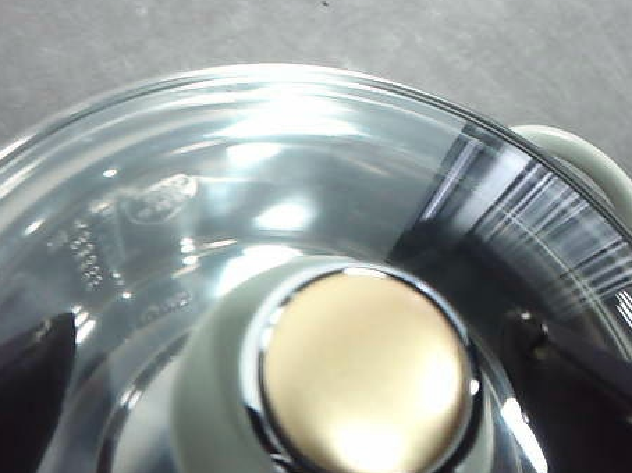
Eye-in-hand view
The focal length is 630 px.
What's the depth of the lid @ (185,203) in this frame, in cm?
Approximately 22.7 cm
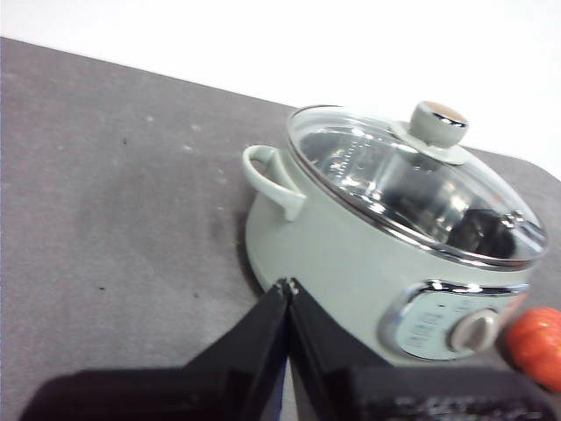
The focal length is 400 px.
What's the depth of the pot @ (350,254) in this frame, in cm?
Approximately 27.7 cm
